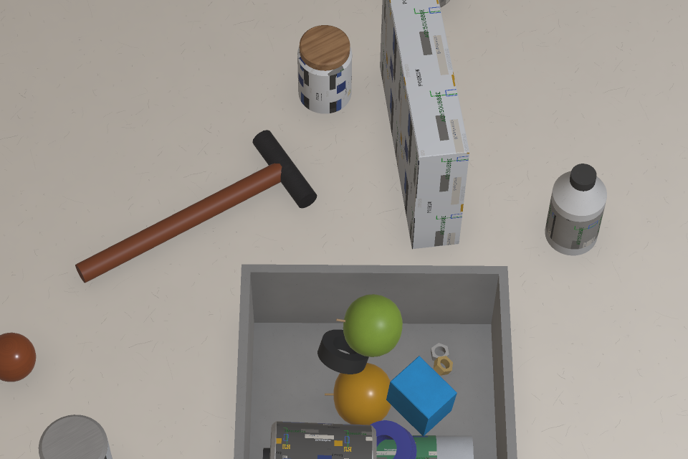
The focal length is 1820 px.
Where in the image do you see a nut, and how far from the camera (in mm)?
[445,363], 2100 mm

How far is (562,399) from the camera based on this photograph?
2.09 meters

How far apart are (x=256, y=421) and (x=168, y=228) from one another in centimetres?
27.0

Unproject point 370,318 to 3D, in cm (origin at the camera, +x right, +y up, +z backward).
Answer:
(2.9, -9.6, -197.9)

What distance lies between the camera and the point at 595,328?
2143 millimetres

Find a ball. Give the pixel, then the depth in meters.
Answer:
(16, 357), 2.059 meters

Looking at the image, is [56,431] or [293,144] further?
[293,144]

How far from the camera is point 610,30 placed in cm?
237.6

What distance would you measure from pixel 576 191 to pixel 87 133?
0.62 metres

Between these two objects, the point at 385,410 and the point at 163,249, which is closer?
the point at 385,410

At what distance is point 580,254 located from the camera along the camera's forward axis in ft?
7.20

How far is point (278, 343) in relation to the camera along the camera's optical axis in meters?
2.13

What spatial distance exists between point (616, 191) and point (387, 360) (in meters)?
0.37

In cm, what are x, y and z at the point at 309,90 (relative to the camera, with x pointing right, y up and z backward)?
(-4.2, 17.3, -226.3)

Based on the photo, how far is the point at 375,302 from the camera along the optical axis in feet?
6.53

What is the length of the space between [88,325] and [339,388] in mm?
322

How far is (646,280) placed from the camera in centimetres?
217.8

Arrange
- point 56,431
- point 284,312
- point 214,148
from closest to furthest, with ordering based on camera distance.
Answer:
point 56,431, point 284,312, point 214,148

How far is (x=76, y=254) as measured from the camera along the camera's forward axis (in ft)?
7.19
